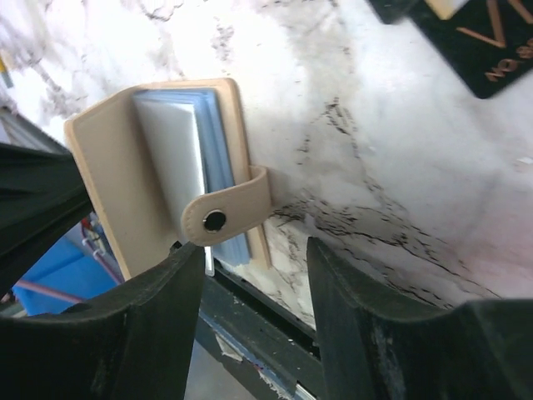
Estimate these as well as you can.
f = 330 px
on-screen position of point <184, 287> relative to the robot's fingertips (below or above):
Below.
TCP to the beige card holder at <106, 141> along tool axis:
38 mm.
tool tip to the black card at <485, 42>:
109 mm.
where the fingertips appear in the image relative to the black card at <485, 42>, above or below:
Below.
